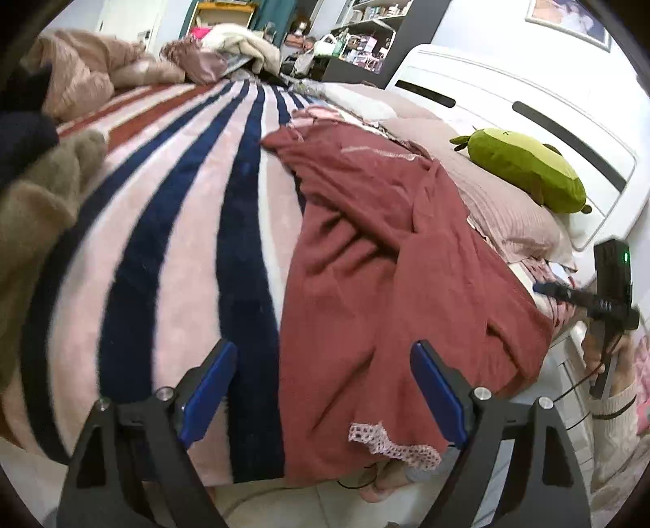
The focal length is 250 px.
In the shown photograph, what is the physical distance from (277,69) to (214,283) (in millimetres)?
2037

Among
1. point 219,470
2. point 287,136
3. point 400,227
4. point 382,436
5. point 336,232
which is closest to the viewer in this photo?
point 219,470

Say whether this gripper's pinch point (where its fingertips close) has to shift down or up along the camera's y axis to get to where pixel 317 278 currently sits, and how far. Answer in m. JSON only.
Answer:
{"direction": "up", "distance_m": 0.033}

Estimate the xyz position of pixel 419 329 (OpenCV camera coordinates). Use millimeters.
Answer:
(62, 35, 150)

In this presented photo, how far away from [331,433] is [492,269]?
287mm

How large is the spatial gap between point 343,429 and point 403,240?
147 mm

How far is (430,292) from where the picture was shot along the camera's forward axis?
0.170 metres

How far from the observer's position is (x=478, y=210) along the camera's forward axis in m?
0.394

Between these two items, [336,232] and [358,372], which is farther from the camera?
[336,232]

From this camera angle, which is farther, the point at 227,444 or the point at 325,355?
the point at 325,355

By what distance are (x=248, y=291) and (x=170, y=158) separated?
0.213m

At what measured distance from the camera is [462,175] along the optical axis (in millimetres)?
453

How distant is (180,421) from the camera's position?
5.7cm

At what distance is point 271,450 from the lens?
0.097 meters

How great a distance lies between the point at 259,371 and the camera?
0.386 feet

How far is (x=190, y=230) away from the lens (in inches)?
6.37

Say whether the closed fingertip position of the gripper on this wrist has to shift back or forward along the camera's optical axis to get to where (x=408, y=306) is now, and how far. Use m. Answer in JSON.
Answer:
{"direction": "forward", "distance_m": 0.027}

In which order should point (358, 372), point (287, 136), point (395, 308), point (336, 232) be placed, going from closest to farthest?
point (358, 372)
point (395, 308)
point (336, 232)
point (287, 136)

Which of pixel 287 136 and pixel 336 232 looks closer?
pixel 336 232

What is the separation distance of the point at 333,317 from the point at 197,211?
0.137 meters

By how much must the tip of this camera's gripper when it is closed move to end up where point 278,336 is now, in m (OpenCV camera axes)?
(-0.025, -0.001, 0.003)

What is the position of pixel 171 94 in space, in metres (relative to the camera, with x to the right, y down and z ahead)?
(-0.455, -0.537, 0.489)

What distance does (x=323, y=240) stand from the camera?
0.594 ft

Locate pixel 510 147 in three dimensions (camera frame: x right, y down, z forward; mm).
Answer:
(455, -313, 422)

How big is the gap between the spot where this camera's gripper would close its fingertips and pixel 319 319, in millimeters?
13

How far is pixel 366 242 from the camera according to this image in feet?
0.657

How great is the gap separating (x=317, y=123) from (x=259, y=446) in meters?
0.465
